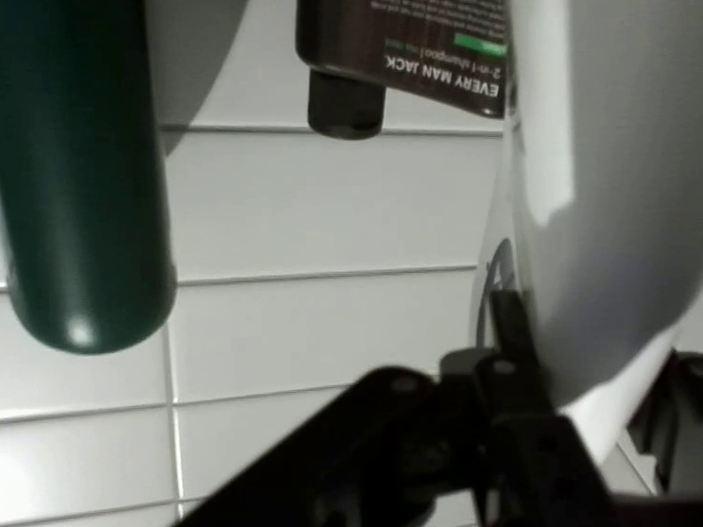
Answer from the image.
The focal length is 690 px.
* **the dark green bottle near x=69, y=165 camera depth:** 19.3 cm
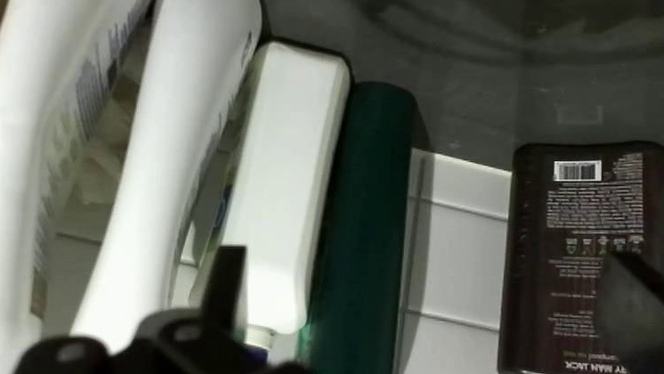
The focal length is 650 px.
* **the spot at pixel x=60, y=231 camera depth:** 36.3 cm
